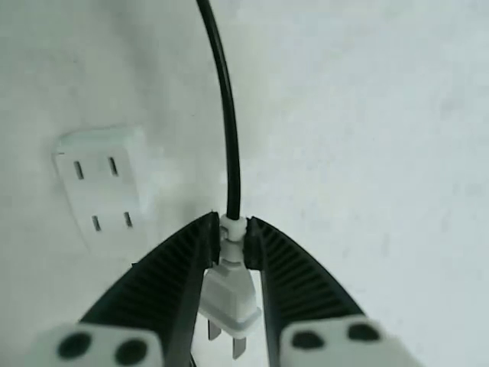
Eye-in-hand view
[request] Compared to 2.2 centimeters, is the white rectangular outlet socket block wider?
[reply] yes
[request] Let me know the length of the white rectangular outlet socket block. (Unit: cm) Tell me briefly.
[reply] Estimated 5.8 centimeters.
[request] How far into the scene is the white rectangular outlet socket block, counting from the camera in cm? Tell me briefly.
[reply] It's about 14.8 centimeters away.
